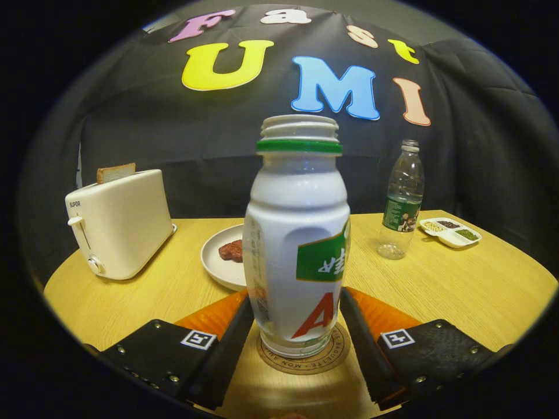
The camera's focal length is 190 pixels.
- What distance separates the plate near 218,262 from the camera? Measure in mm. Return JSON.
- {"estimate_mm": 284}
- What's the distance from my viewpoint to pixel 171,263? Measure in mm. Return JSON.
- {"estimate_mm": 283}
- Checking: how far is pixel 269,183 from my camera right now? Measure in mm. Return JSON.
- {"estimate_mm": 82}
